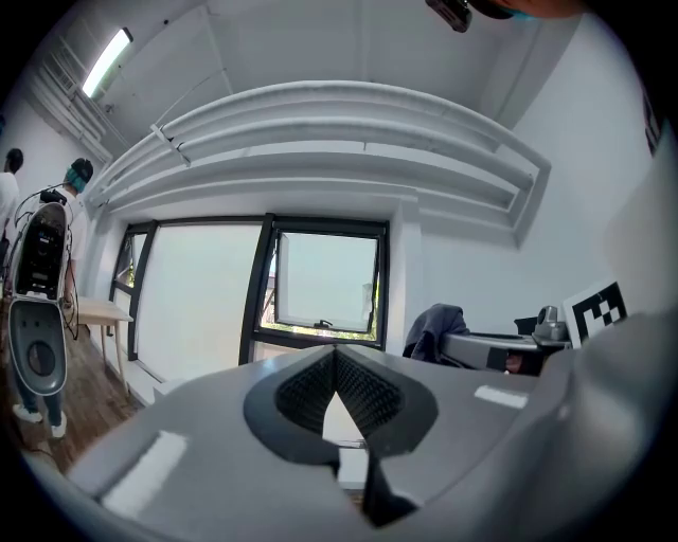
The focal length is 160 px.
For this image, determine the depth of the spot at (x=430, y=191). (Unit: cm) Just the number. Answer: 89.7
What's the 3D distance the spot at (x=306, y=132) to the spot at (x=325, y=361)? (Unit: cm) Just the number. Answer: 99.8
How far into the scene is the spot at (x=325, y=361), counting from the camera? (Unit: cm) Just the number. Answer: 9.2
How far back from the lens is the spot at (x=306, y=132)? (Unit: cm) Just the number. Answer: 69.3
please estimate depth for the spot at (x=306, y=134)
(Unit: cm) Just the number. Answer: 70.4
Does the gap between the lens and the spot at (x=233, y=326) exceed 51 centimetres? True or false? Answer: True.
